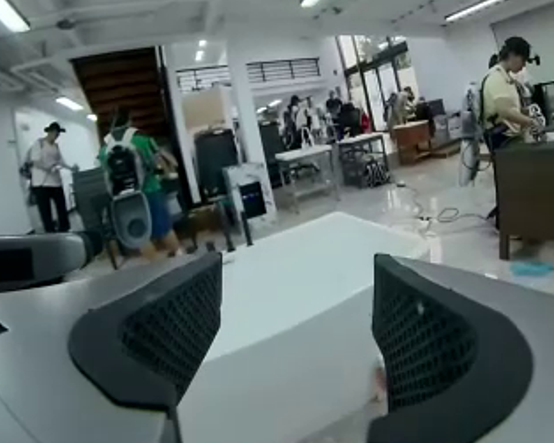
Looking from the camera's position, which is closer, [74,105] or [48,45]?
[48,45]

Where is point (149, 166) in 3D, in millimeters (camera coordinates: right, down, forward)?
(-1146, -435, 2247)

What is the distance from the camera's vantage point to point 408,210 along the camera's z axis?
289.7cm

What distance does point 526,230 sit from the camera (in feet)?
4.411

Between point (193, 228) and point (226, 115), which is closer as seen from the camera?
point (193, 228)

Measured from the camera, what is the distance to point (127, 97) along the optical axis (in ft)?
12.747

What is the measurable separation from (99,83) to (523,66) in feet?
17.028

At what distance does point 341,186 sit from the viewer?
4.593 metres

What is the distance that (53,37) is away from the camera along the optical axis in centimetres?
230.8

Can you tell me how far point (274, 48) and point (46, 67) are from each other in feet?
13.611

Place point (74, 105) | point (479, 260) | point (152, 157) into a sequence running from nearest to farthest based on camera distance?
point (479, 260) → point (152, 157) → point (74, 105)

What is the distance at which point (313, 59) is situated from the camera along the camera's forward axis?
4.920m

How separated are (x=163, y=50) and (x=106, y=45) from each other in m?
1.001

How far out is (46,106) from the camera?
13.054ft

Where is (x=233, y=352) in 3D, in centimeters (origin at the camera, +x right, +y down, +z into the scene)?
(-12.8, 39.5, 82.0)

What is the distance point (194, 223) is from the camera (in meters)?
3.623

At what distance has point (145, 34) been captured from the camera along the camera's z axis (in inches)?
106.87

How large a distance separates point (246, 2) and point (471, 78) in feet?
14.960

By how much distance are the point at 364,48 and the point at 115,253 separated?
5769 millimetres

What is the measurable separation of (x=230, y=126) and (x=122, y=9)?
2766 millimetres

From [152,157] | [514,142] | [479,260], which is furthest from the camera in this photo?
[152,157]

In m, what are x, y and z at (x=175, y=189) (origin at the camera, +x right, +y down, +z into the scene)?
(-1.164, -0.322, 2.998)

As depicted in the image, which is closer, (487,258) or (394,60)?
(487,258)
